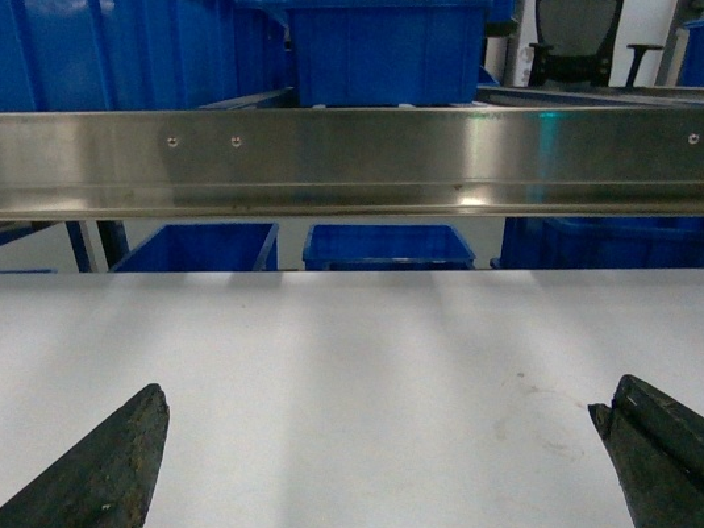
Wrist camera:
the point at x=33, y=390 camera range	16.3 inches
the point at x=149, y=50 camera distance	19.1 inches
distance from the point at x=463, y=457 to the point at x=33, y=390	13.1 inches
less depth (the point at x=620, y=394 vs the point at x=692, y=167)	the point at x=620, y=394
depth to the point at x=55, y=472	2.9 inches
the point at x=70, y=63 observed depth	18.3 inches
